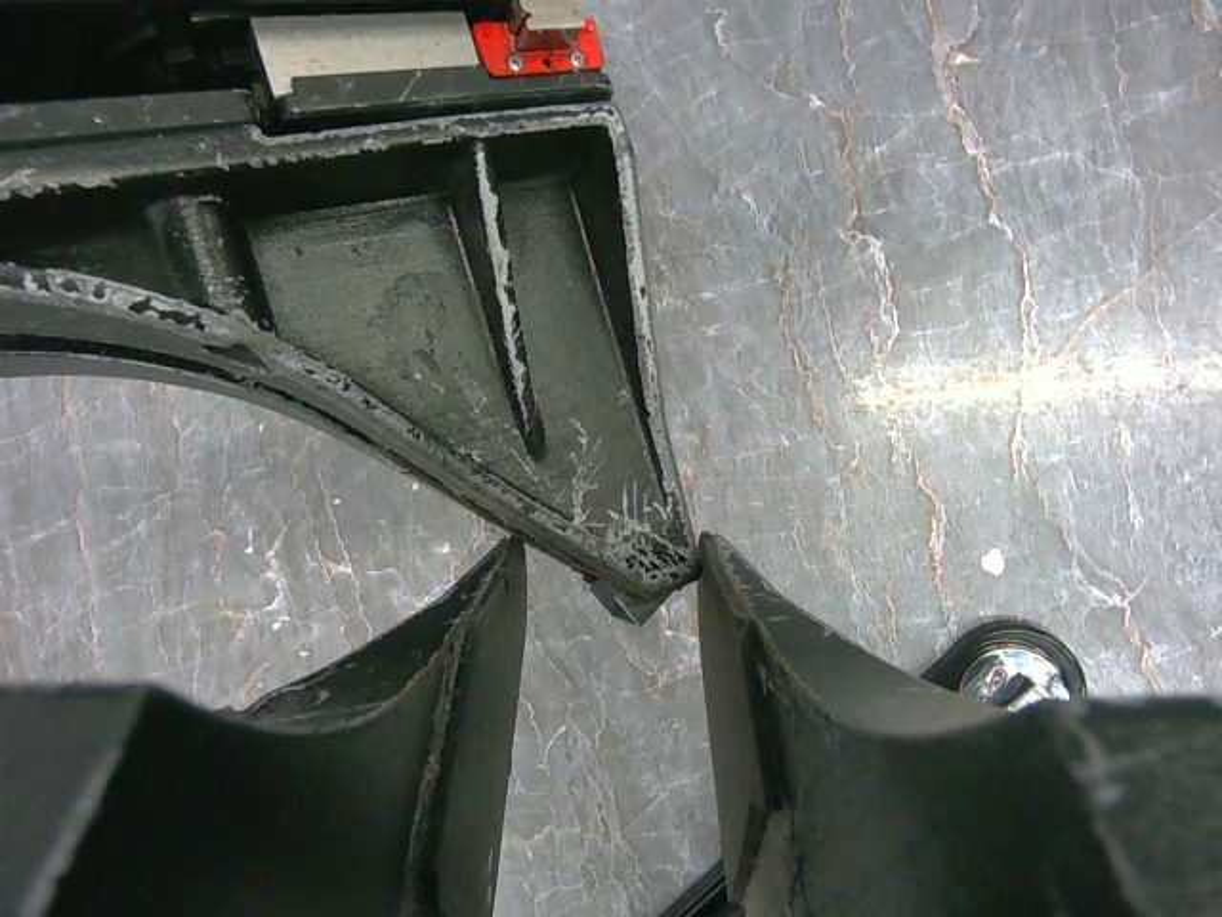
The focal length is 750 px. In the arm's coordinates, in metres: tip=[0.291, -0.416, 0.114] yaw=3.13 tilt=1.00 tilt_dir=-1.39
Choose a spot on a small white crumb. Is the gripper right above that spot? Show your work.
Small white crumb: at (995, 562)
Where the gripper would land: (610, 558)
Gap right in the image ~ 0.088 m
Gap up in the image ~ -0.004 m
Image right, in the arm's axes = (cos(yaw), sin(yaw)) = (cos(3.13), sin(3.13)) = (-1.000, 0.012)
Image up, in the arm's axes = (-sin(yaw), cos(yaw)) = (-0.012, -1.000)
Move = gap right * image right + gap up * image up = 0.088 * (-1.000, 0.012) + (-0.004) * (-0.012, -1.000) = (-0.088, 0.005) m
New position = tip + move = (0.291, -0.416) + (-0.088, 0.005) = (0.203, -0.411) m
Distance to move = sqrt((-0.088)**2 + 0.005**2) = 0.088 m
Lined up (within 0.02 m)? 0.088 >= 0.02, so no
